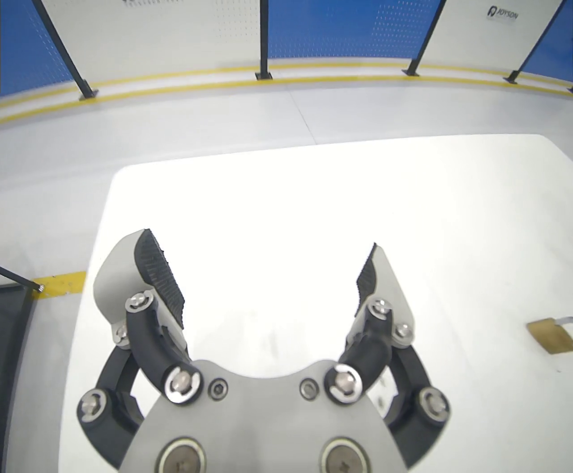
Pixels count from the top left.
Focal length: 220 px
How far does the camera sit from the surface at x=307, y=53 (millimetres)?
Maybe 1720 mm.
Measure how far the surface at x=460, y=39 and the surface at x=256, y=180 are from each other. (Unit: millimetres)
It's about 2851 mm.
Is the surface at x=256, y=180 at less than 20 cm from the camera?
no
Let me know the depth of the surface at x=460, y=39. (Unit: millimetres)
1731 mm, roughly.
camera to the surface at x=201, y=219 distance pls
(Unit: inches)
The surface at x=201, y=219 sits about 11.7 in away.
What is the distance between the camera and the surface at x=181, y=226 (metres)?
Depth: 0.291 m.
